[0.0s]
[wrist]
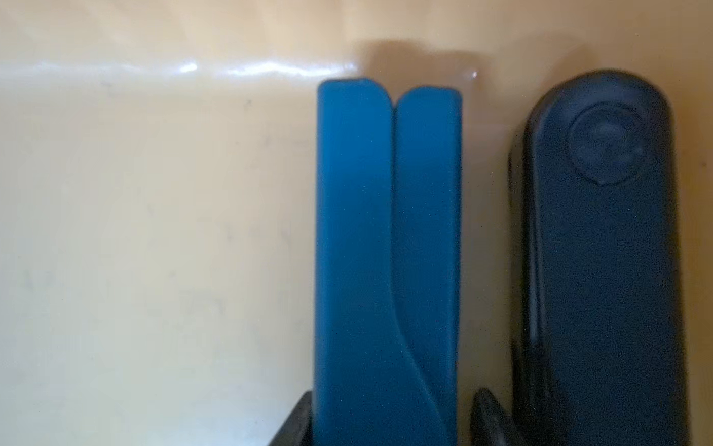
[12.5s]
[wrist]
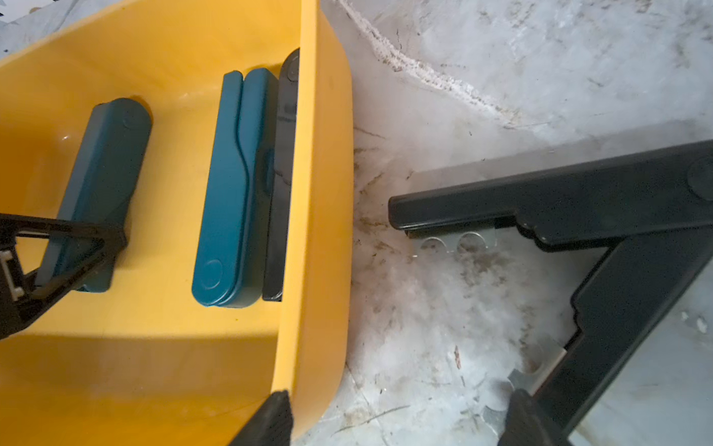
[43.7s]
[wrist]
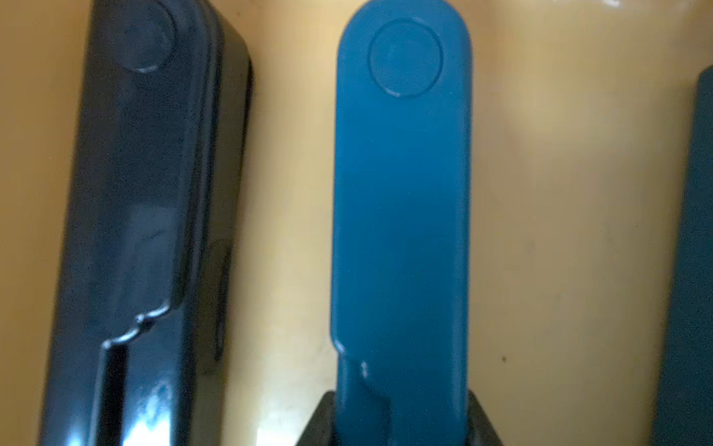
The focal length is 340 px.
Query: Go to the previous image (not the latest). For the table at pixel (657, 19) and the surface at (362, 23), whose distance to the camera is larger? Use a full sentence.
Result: Between the table at pixel (657, 19) and the surface at (362, 23), the greater distance from the camera belongs to the surface at (362, 23).
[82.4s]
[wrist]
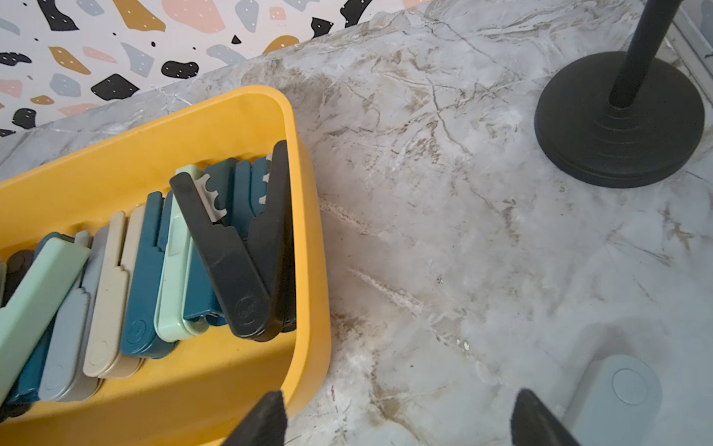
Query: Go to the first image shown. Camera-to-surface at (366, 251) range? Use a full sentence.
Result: The range from the camera to the surface at (366, 251) is 71 mm.
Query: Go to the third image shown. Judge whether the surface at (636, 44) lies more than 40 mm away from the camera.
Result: Yes.
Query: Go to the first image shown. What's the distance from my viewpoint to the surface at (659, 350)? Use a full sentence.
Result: The surface at (659, 350) has a depth from the camera of 63 mm.
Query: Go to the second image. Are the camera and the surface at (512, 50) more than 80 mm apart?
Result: Yes.
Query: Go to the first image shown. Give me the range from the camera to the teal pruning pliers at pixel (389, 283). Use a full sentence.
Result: From the lens, the teal pruning pliers at pixel (389, 283) is about 71 mm away.
